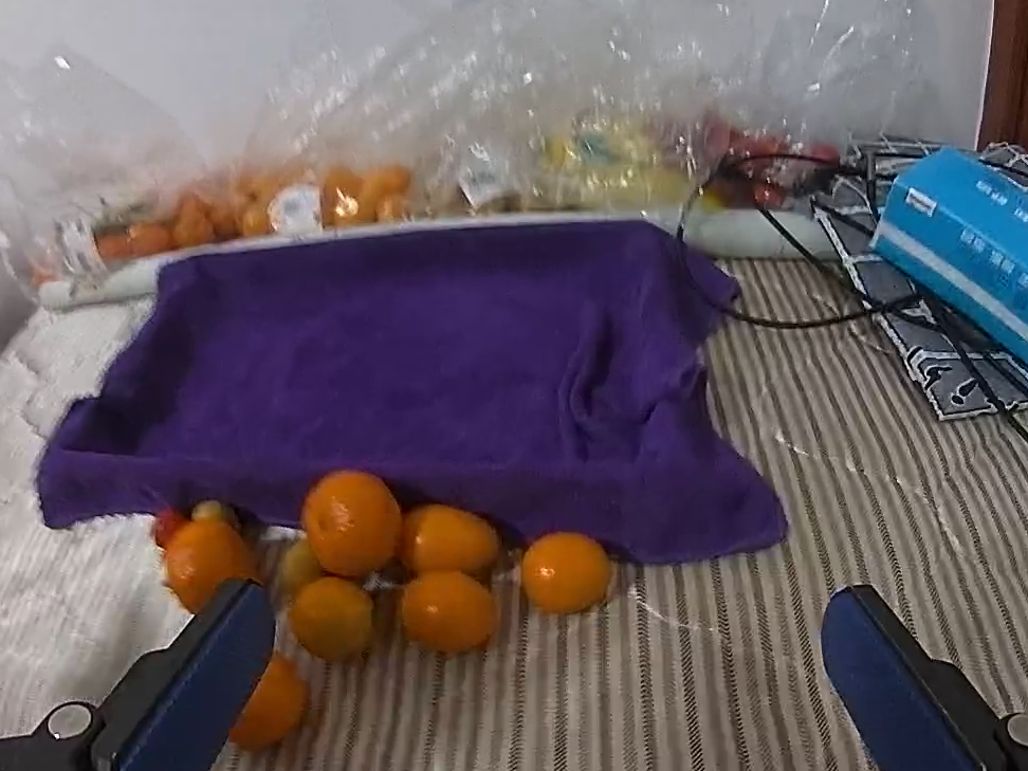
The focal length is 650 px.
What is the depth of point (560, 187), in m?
0.419
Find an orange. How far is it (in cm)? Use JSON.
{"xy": [349, 518], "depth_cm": 23.7}
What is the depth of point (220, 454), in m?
0.328
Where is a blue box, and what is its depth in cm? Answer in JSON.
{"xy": [959, 226], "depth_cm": 29.6}
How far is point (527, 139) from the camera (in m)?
0.434
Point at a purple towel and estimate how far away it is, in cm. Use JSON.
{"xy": [519, 374], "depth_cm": 34.8}
